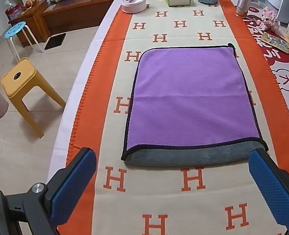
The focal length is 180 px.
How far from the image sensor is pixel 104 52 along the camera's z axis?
547 millimetres

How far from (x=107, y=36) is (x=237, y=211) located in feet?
2.088

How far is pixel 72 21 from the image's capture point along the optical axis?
1942mm

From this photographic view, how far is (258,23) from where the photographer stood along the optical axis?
1.802ft

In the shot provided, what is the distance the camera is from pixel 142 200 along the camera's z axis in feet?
1.043

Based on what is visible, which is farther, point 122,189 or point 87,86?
point 87,86

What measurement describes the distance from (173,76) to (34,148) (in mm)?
1324

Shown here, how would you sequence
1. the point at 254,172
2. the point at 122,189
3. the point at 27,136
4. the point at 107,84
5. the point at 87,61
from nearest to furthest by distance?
the point at 254,172, the point at 122,189, the point at 107,84, the point at 87,61, the point at 27,136

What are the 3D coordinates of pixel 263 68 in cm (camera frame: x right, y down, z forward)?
(34.5, -13.9, 43.8)

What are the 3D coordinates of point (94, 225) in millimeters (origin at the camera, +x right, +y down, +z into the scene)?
(-103, 208, 300)

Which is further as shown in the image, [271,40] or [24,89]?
[24,89]

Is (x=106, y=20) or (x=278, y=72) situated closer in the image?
(x=278, y=72)

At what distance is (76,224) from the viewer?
303 mm

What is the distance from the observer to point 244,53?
0.474 m

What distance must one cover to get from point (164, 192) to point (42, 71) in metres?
1.933

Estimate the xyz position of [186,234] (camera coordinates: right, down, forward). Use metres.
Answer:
(0.066, 0.212, 0.273)

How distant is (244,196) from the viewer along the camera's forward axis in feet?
0.943

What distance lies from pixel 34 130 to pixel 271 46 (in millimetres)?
1560

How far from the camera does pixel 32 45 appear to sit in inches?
80.46

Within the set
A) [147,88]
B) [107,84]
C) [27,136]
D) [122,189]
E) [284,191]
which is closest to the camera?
[284,191]

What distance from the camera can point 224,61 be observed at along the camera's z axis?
0.457 metres

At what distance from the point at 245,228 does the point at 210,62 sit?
1.373ft

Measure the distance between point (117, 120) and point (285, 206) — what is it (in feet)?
1.242
